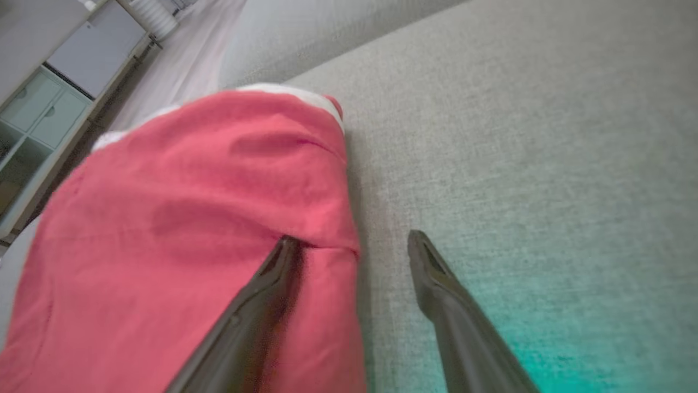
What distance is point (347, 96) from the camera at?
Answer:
Close to 6.9 inches.
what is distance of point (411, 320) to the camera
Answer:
About 3.6 inches.
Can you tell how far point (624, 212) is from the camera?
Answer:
3.2 inches from the camera.
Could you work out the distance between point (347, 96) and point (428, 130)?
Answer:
~2.8 inches
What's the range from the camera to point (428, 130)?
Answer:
Depth: 5.1 inches.
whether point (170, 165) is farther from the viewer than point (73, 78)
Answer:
no
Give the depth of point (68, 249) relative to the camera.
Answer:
It's 4.6 inches away.
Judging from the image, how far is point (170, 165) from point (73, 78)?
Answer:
roughly 95.8 inches
